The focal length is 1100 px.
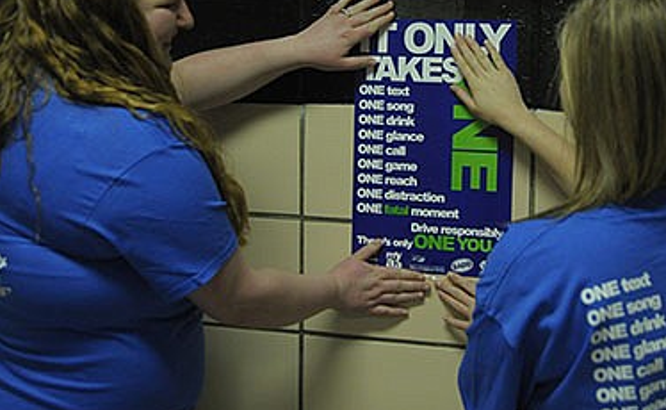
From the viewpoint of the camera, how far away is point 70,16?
1485mm

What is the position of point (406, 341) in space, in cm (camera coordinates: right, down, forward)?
(13, 24, 194)

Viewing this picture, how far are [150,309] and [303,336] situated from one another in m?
0.50

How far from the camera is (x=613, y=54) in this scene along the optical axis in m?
1.27

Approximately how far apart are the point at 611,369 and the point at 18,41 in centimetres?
89

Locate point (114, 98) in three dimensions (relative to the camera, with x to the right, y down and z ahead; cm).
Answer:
(-29, -14, 146)

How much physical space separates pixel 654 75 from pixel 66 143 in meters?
0.75

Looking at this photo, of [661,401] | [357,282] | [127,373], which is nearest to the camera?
[661,401]

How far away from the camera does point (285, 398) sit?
2.05 meters

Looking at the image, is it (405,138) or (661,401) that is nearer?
(661,401)

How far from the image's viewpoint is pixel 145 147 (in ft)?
4.72

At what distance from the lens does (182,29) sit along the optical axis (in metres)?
1.84

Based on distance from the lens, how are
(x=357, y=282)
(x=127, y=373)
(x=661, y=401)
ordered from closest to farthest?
(x=661, y=401)
(x=127, y=373)
(x=357, y=282)

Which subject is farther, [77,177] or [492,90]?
[492,90]

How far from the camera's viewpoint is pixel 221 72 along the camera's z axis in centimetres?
191

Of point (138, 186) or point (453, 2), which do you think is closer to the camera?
point (138, 186)

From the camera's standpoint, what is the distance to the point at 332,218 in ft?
6.48

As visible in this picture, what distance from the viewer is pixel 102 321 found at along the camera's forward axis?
1552 millimetres

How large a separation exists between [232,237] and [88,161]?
0.73ft

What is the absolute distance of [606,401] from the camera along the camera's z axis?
131 cm

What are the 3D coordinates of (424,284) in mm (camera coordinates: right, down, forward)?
(160, 138, 1911)

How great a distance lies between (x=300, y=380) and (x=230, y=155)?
1.42ft

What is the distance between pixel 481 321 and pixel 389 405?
667 mm
